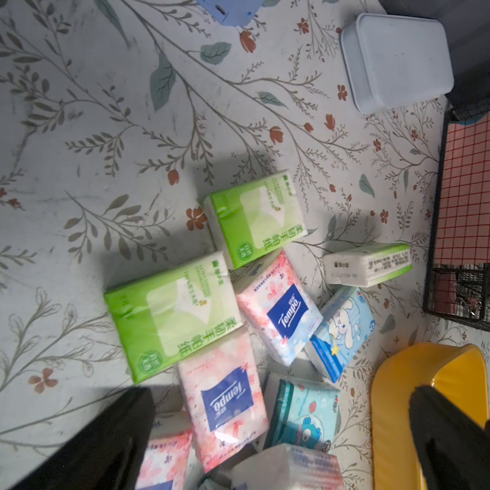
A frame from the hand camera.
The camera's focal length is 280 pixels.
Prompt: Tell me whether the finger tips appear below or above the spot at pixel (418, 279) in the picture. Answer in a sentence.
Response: The finger tips appear below the spot at pixel (418, 279) in the picture.

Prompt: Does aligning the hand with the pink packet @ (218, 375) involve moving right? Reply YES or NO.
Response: NO

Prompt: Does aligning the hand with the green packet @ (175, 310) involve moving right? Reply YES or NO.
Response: NO

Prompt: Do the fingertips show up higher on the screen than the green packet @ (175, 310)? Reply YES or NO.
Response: NO.

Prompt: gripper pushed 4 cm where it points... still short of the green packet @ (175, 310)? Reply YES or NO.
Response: YES

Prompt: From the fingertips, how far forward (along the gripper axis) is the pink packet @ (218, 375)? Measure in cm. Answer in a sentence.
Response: Depth-wise, along the approach, the pink packet @ (218, 375) lies in front of the fingers by 6.3 cm.

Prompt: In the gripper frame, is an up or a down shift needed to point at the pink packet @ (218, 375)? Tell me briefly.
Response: The gripper should go down.

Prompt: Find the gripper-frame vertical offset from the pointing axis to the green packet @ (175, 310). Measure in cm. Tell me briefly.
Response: Move the gripper 2.0 cm down.

